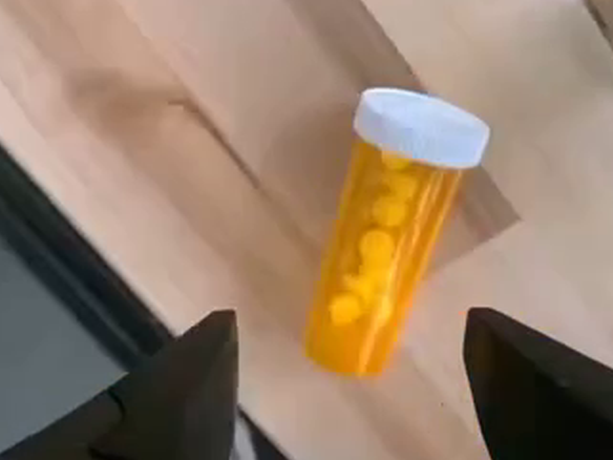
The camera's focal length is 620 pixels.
Of the spot at pixel (222, 319) and the spot at pixel (468, 50), the one with the larger depth is the spot at pixel (468, 50).
Of the spot at pixel (268, 35) and the spot at pixel (422, 151), the one in front from the camera's view is the spot at pixel (422, 151).
The range from the camera to the orange white-capped bottle at (377, 237) is 128 millimeters.
The 3D distance between the orange white-capped bottle at (377, 237) and the spot at pixel (268, 35) comes to 53 millimeters.
The segment joining the spot at pixel (209, 31) and the spot at pixel (422, 151) has a length of 60 millimeters.
Measured in 3D, the distance from the spot at pixel (222, 319) to the spot at pixel (493, 298) is 82 millimeters.
The spot at pixel (209, 31) lies at roughly 142 millimeters from the camera.
